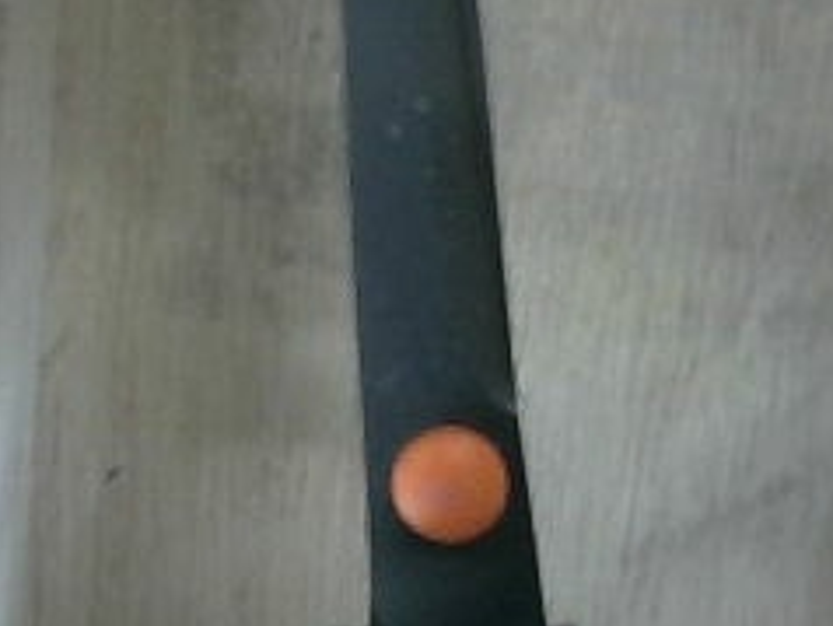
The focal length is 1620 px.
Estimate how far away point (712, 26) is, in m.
0.206
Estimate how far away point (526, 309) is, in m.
0.215
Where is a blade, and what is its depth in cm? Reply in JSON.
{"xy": [460, 610], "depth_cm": 14.2}
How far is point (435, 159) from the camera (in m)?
0.147
